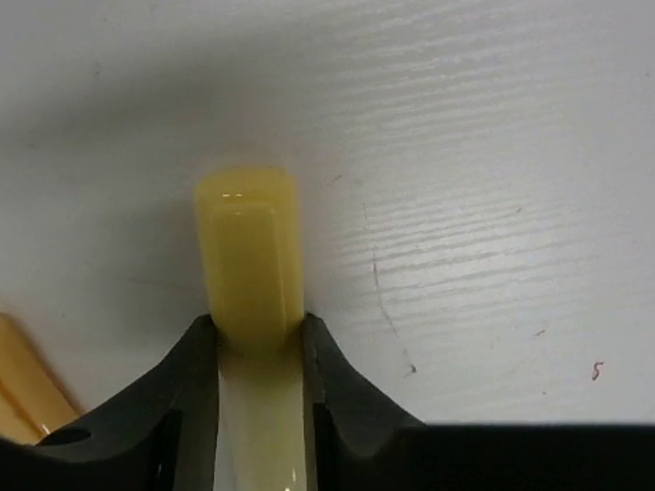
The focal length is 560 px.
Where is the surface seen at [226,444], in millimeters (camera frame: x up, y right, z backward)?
(-60, -31, -163)

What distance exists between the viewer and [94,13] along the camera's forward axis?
0.113 meters

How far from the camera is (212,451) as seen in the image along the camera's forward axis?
0.433 ft

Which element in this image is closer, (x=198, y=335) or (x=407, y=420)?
(x=407, y=420)

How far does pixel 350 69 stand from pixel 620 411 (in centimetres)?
13.4

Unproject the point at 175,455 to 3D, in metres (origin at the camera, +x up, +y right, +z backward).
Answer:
(-0.035, -0.025, -0.089)

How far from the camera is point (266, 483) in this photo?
6.23 inches

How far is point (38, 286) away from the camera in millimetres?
137

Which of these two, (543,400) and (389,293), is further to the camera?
(543,400)

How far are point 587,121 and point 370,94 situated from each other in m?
0.052

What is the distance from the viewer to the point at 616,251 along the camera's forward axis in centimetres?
15.0

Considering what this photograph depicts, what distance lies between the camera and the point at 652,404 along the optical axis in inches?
6.87

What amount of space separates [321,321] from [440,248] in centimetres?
3.6

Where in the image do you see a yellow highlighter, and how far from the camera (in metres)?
(244, 253), 0.125 metres

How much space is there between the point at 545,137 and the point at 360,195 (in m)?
0.045

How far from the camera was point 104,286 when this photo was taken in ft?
0.456

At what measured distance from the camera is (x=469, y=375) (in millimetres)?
163

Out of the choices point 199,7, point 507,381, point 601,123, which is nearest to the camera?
point 199,7
